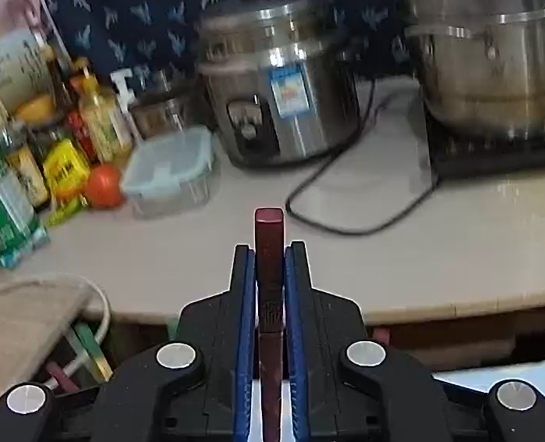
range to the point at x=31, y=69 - 98.7 centimeters
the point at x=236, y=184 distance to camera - 78.7 centimeters
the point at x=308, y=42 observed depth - 67.9 centimeters
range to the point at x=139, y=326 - 60.4 centimeters
